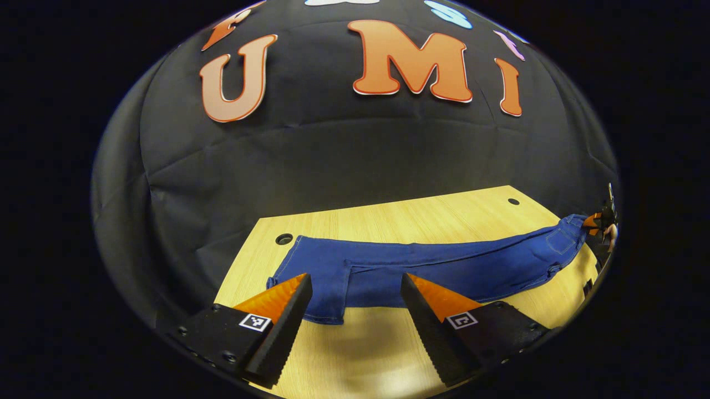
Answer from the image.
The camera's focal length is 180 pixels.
how much further is the spot at pixel 432,229 than the spot at pixel 305,110 from the cam
(Unit: millimeters) A rough figure will do.
=> 73 millimeters
Depth to the spot at pixel 373,312, please. (Unit: millimeters) A rough figure will do.
=> 257 millimeters
the spot at pixel 270,150 or the spot at pixel 302,105 nearer to camera
=> the spot at pixel 302,105
The spot at pixel 258,179 and the spot at pixel 386,118: which one is nearer to the camera?
=> the spot at pixel 386,118
What distance separates the spot at pixel 302,105 from the spot at pixel 270,150 (millimeters)? A rough figure will do.
=> 175 millimeters
